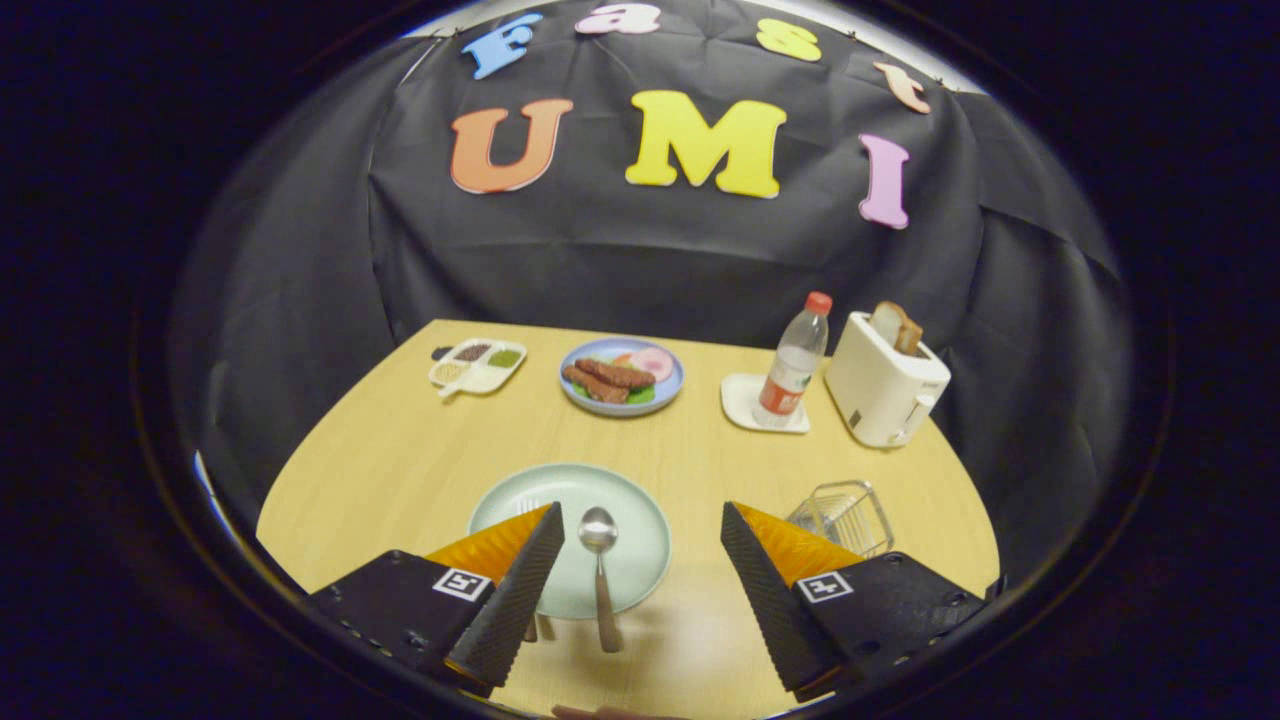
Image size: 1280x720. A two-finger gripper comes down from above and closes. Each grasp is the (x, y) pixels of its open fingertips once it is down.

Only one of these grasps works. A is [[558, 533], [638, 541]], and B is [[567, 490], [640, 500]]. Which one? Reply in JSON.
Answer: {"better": "A", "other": "misses"}

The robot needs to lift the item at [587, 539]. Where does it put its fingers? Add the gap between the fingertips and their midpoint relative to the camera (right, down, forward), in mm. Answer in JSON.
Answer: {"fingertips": [[569, 527], [628, 531]], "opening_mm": 59, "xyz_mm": [-50, 186, 280]}

